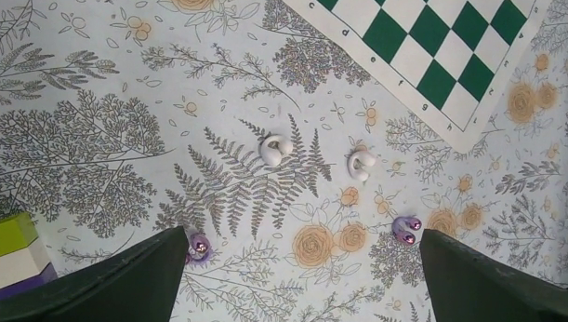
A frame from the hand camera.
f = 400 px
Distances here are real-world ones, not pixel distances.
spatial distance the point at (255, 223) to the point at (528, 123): 13 inches
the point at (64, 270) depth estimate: 12 inches
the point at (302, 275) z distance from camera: 14 inches
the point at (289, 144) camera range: 13 inches
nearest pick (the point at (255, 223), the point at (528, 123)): the point at (255, 223)
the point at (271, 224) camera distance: 14 inches
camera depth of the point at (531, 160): 18 inches
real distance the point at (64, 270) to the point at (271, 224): 6 inches
